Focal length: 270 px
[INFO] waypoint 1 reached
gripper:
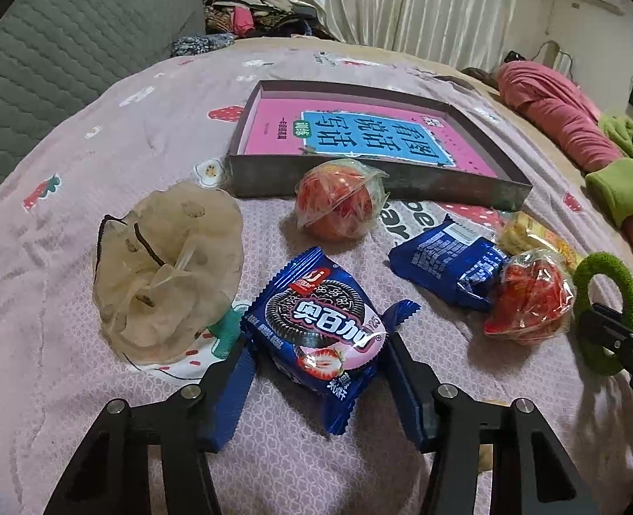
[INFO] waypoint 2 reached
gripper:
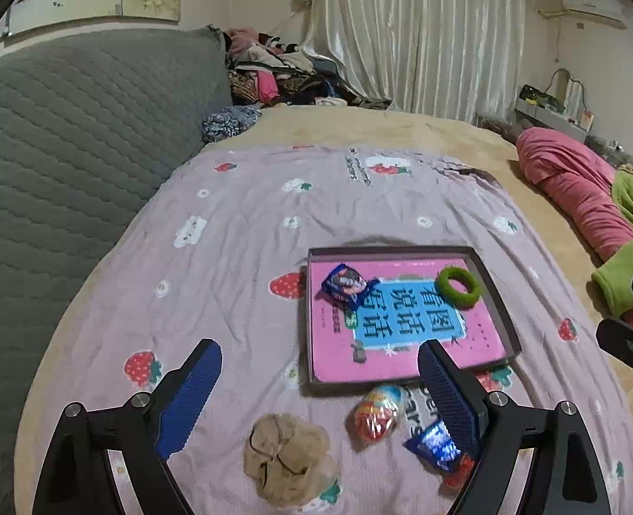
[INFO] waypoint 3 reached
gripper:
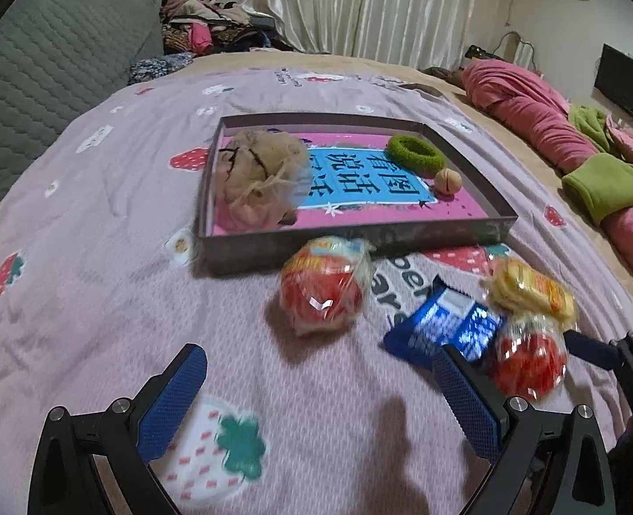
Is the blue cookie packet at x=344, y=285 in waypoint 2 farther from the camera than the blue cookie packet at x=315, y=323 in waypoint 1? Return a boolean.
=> True
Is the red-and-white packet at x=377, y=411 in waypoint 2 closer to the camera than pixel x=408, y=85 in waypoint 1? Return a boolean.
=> True
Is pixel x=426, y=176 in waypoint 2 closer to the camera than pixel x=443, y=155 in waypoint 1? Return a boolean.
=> False
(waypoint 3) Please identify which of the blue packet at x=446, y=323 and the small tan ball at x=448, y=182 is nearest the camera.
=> blue packet
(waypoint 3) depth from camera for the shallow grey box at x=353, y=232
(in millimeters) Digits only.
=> 193
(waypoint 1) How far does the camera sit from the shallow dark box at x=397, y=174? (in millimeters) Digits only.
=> 207
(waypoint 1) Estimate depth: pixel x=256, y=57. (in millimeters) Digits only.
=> 547
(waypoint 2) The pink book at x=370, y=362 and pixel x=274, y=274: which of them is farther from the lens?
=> pixel x=274, y=274
